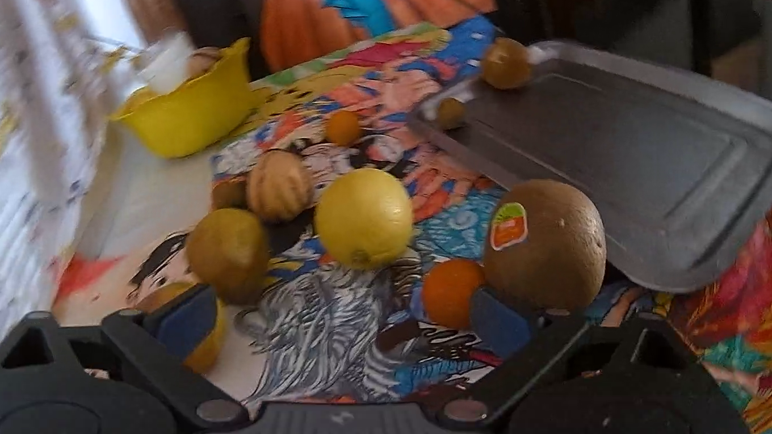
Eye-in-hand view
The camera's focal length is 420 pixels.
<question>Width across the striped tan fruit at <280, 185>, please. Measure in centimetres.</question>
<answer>About 4.8 centimetres.</answer>
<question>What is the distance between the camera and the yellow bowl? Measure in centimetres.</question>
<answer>About 48.9 centimetres.</answer>
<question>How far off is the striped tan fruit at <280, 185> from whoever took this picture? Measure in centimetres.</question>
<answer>About 30.1 centimetres.</answer>
